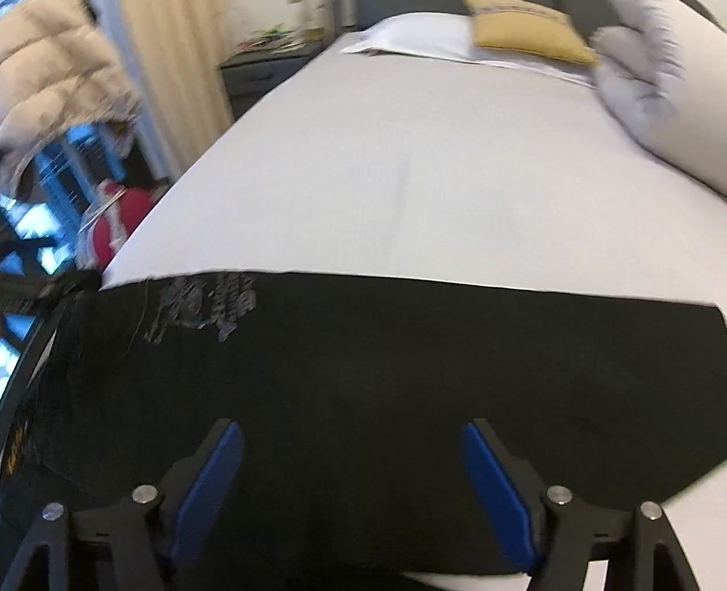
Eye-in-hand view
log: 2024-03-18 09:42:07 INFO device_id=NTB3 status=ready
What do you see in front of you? I see a bed with a white sheet, pillows and a rolled-up quilt, with a dark cloth laid over the near end and a puffy beige jacket off to the left.
I need the actual distance from the grey printed logo at [210, 303] to the white bed at [407, 159], not the on-screen one. [inches] The distance from the grey printed logo at [210, 303] to the white bed at [407, 159] is 12.1 inches.
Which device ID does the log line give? The device ID in the log line is NTB3.
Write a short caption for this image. A dark cloth lies across the foot of a neatly made bed.
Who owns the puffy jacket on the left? I can't tell from the photo.
